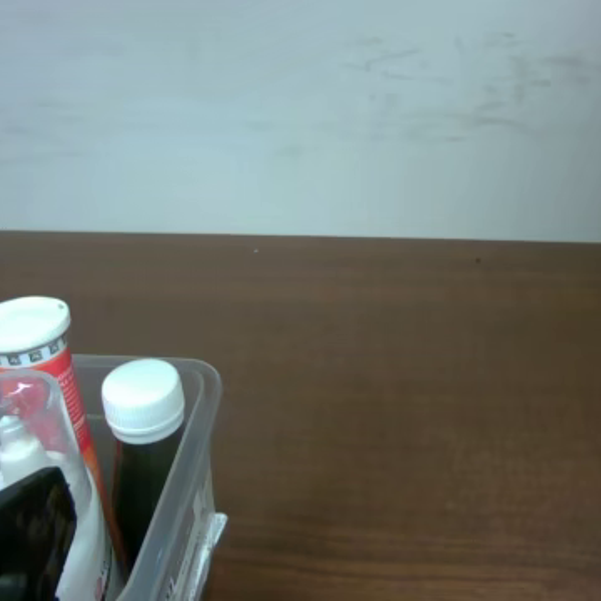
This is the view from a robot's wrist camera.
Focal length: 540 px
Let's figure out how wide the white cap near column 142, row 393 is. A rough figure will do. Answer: 3 centimetres.
